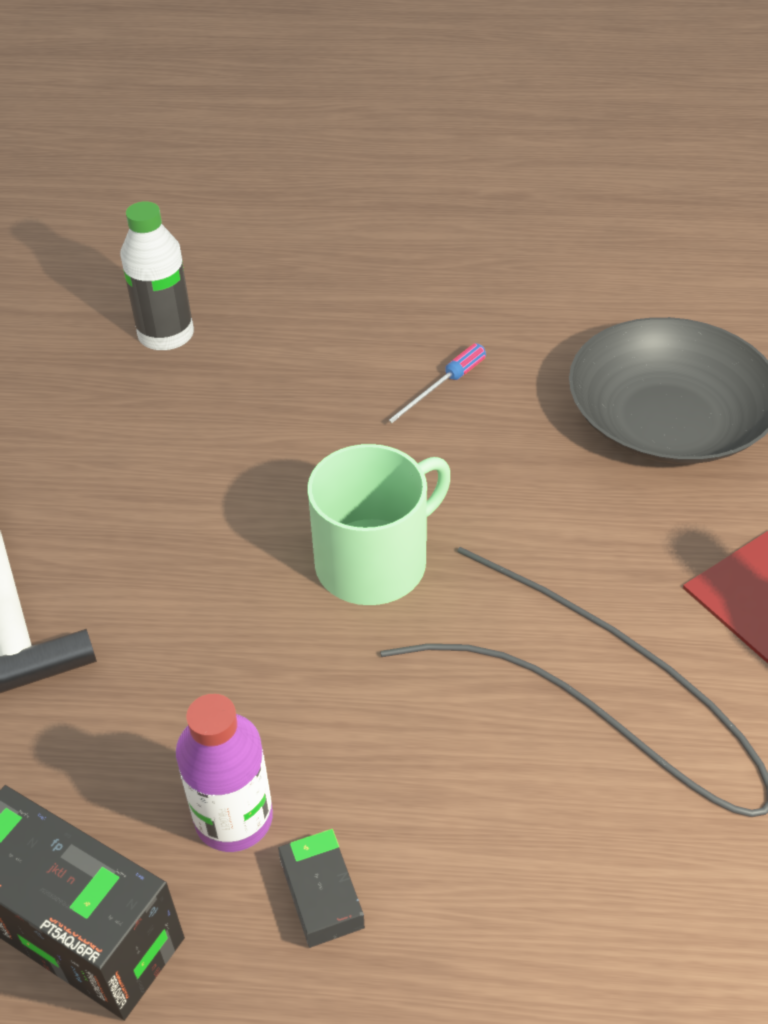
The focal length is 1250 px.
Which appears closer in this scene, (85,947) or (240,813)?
(85,947)

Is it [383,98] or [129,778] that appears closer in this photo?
[129,778]

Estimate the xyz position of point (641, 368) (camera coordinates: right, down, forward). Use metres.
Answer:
(0.237, -0.132, 1.148)

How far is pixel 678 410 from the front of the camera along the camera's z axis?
3.667ft

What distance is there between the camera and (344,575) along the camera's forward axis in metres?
0.961

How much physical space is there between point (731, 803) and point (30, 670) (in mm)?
510

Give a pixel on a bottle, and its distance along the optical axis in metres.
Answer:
[155, 280], 1.133 metres

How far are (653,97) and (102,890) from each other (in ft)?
3.760

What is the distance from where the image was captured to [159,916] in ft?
2.469

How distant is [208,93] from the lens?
1512mm

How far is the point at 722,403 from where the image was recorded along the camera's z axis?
1121 millimetres

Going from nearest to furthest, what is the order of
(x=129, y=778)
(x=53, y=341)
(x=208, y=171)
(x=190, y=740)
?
(x=190, y=740) < (x=129, y=778) < (x=53, y=341) < (x=208, y=171)

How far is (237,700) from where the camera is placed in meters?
0.924

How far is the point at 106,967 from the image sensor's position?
71.4 centimetres

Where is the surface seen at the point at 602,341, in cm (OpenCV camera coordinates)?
(19.9, -15.5, 113.6)

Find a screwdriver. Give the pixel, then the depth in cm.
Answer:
[452, 372], 114.5 cm

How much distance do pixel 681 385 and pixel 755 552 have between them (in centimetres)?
20.3

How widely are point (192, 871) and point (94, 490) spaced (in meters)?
0.371

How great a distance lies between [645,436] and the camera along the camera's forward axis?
109.6 centimetres
